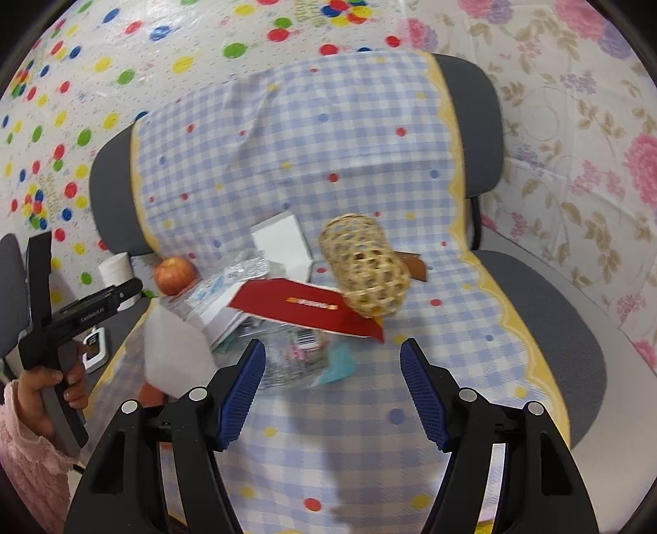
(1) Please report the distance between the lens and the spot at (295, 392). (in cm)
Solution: 21.3 cm
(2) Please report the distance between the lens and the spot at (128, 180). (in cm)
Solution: 34.2 cm
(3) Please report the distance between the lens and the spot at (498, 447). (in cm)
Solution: 13.9 cm
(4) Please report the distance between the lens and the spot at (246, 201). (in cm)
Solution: 36.7 cm
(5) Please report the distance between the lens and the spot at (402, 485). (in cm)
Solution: 13.9 cm
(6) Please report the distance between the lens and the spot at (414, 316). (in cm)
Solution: 28.4 cm
